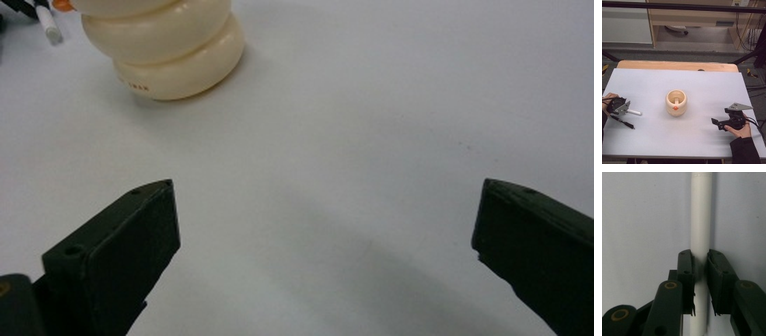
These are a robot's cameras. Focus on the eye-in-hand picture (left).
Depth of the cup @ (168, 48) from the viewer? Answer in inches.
7.6 in.

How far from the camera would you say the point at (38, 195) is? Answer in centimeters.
19.7 cm.

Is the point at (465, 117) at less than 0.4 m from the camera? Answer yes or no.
Yes.

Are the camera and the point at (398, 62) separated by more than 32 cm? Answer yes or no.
No.

